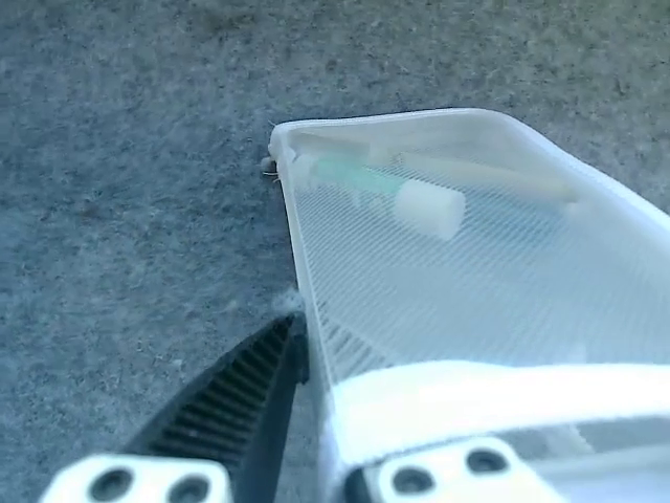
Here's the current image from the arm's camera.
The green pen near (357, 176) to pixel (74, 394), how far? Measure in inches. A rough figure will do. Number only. 7
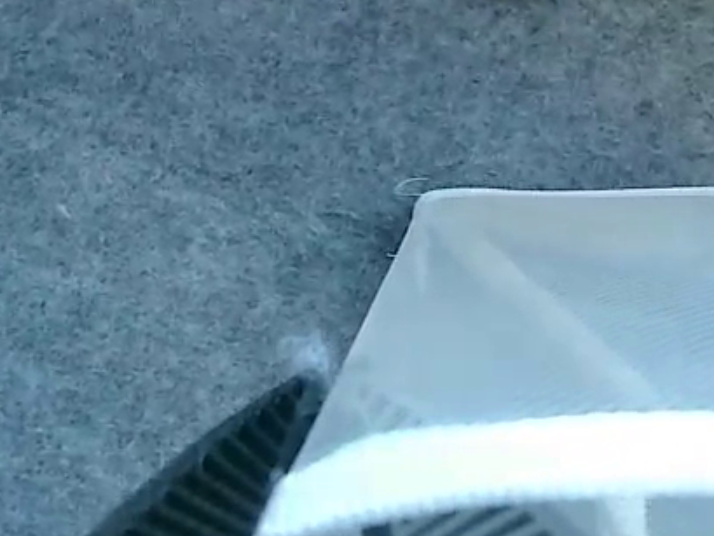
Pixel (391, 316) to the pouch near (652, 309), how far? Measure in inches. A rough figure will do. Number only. 3
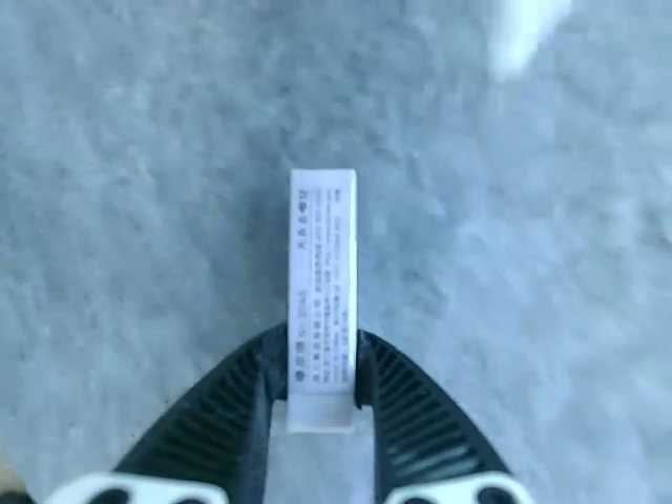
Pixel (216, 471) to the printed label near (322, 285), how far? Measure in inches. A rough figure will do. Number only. 2
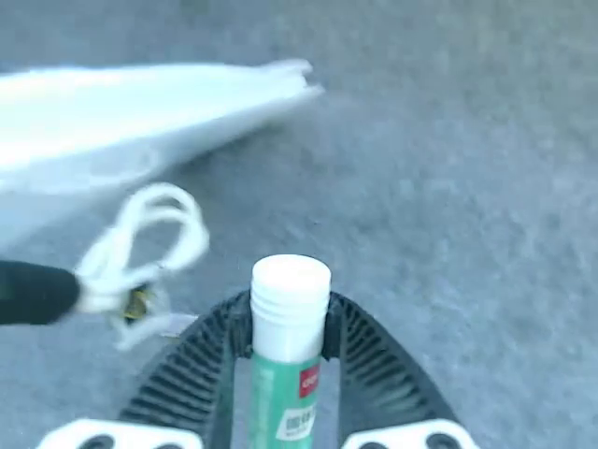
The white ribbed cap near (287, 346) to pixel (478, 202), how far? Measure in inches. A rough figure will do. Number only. 7
